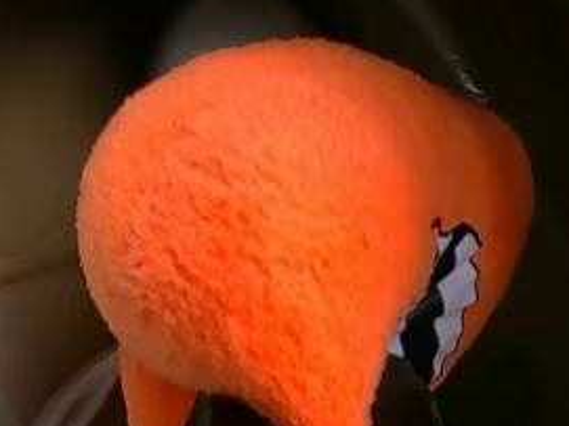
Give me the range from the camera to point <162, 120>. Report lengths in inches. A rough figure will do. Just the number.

3

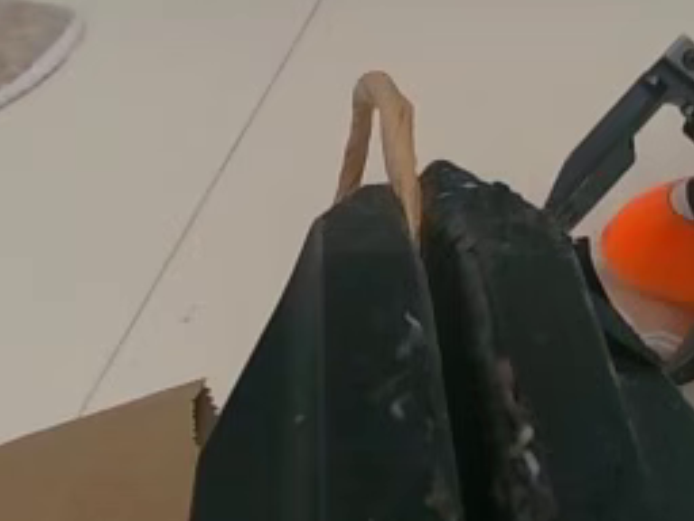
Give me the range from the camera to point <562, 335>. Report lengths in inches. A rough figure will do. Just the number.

3

